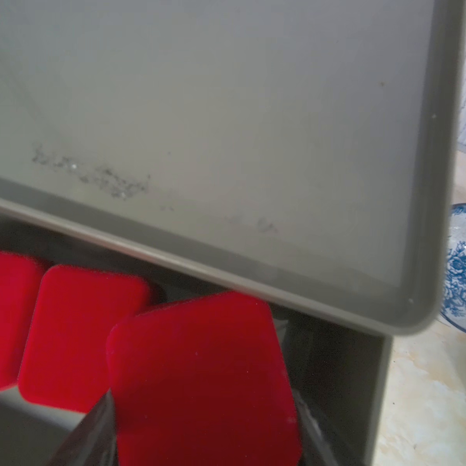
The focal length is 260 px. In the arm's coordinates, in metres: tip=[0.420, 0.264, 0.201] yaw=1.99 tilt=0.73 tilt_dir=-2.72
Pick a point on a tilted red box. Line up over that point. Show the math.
Tilted red box: pixel (199, 362)
Spot straight below the gripper: (206, 395)
Error right in the picture: about -0.002 m
Error up in the picture: about 0.013 m
Picture right, in the arm's axes = (cos(yaw), sin(yaw)) = (cos(1.99), sin(1.99)) = (-0.407, 0.913)
Picture up, in the arm's axes = (-sin(yaw), cos(yaw)) = (-0.913, -0.407)
Move = error right * picture right + error up * picture up = -0.002 * (-0.407, 0.913) + 0.013 * (-0.913, -0.407) = (-0.011, -0.007) m
New position = tip + move = (0.420, 0.264) + (-0.011, -0.007) = (0.409, 0.257) m
Length of the move = sqrt((-0.011)^2 + (-0.007)^2) = 0.013 m
Lined up before the move (within 0.02 m)? 0.013 < 0.02, so yes
